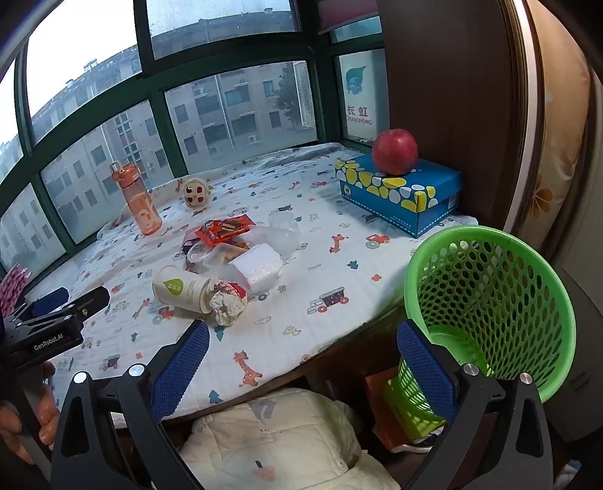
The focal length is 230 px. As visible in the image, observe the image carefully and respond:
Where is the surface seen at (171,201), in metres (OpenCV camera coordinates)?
(-0.466, -0.199, 0.726)

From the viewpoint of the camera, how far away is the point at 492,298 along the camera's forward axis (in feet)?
0.993

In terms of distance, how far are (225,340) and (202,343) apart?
0.193 metres

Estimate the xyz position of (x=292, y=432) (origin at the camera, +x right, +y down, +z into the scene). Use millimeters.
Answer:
(-12, 240, 251)

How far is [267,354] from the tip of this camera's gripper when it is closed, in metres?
0.154

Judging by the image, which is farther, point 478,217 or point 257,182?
point 257,182

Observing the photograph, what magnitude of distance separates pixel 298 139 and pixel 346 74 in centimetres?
47.9

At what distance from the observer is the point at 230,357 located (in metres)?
0.258

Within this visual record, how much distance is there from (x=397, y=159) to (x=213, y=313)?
384 mm

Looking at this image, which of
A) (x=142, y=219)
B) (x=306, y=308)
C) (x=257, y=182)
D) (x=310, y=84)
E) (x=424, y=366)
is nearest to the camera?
(x=424, y=366)

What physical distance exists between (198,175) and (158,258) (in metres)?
0.409

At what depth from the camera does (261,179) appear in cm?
69.7

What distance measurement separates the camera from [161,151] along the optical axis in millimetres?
670

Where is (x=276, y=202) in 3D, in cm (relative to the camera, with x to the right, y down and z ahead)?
(-6.0, -13.4, 55.9)

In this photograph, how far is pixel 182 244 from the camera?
45.4 centimetres

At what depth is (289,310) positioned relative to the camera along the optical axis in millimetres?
302

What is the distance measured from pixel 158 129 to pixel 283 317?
77.4cm

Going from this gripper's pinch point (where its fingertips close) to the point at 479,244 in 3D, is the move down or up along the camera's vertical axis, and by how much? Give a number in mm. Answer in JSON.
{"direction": "up", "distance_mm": 56}

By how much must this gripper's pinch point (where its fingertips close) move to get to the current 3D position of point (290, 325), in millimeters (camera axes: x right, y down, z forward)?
(-14, 49, 154)

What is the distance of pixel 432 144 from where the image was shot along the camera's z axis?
387 mm

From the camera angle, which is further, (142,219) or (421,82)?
(142,219)

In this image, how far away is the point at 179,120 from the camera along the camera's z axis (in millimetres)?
638

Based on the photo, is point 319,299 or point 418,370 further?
point 319,299

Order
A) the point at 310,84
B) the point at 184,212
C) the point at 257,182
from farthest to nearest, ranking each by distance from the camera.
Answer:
the point at 310,84, the point at 257,182, the point at 184,212

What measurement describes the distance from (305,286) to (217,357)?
0.515 ft

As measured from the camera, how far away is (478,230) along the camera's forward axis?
0.275 m

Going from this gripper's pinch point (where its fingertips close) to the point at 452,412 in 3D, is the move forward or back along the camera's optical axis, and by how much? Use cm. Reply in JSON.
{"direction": "back", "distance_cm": 7.7}
